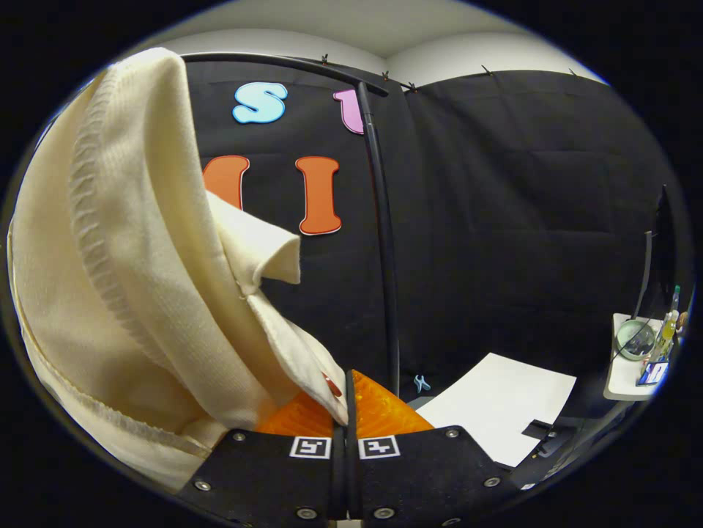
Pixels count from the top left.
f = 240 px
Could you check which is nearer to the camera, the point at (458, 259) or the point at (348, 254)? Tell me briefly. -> The point at (348, 254), it seems.
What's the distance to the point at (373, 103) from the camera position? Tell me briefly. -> 89.0 cm, roughly.
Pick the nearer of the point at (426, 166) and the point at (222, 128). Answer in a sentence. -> The point at (222, 128) is nearer the lens.
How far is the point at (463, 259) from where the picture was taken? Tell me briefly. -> 105.1 cm.
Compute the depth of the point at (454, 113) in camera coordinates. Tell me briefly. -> 90.7 cm.
